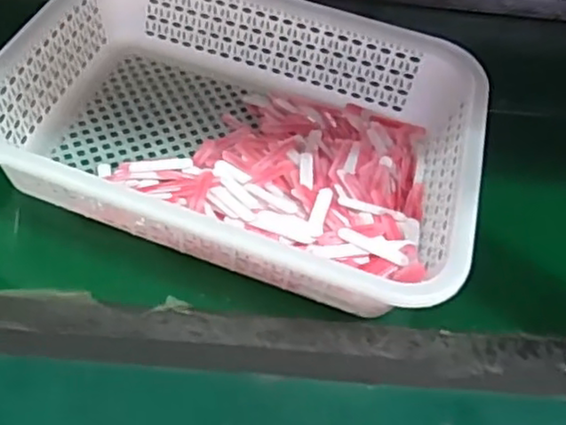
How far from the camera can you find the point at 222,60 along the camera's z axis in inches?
24.49

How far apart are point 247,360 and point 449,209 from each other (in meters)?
0.169

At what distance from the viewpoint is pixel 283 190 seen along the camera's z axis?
0.522 metres

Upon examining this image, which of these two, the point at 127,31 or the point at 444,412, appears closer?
the point at 444,412

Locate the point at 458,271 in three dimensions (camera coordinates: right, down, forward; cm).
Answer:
(10.6, 3.4, 43.3)

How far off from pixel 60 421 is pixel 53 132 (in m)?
0.237

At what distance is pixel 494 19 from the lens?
2.532ft

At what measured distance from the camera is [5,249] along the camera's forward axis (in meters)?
0.545

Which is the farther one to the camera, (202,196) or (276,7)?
(276,7)

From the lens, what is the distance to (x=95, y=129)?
0.557 m

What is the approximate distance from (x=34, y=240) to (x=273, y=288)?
20.1 cm

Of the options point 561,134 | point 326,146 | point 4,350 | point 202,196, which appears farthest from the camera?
point 561,134

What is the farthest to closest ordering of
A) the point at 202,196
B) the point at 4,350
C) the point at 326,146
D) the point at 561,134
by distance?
the point at 561,134 → the point at 326,146 → the point at 202,196 → the point at 4,350

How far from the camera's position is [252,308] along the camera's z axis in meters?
0.487

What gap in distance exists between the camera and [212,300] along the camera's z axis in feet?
1.606

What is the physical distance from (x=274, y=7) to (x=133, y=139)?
0.171 metres

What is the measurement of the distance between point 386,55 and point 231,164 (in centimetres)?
16.8

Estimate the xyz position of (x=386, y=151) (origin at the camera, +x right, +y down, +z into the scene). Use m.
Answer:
(0.084, -0.052, 0.563)

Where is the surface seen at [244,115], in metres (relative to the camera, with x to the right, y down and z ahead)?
(-0.035, -0.088, 0.592)

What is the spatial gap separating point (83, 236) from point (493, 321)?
12.30 inches

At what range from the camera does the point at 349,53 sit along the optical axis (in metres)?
0.591

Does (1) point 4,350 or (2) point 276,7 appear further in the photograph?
(2) point 276,7

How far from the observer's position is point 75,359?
0.435 m
